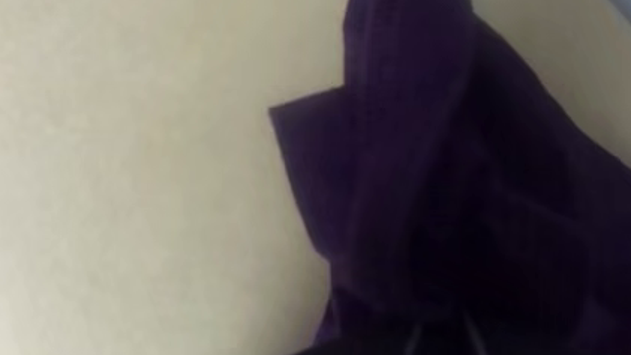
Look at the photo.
Input: How far is pixel [273, 346] away from pixel [240, 178]? (Unit: inches)
Output: 2.6
Input: Calculate the distance from pixel [144, 32] to pixel [171, 184]. (Unit: inches)
Output: 2.2
Input: How far away from the viewer does pixel [245, 256] sit? (Unit: inches)
Output: 7.6
Input: Pixel [273, 346] — depth? (Unit: inches)
Output: 7.6
Input: How far is pixel [240, 178] from me, looking through this camera? (Unit: inches)
Output: 7.6
Input: Seen from the camera, which is farther off, pixel [96, 244] or pixel [255, 47]?
Output: pixel [255, 47]
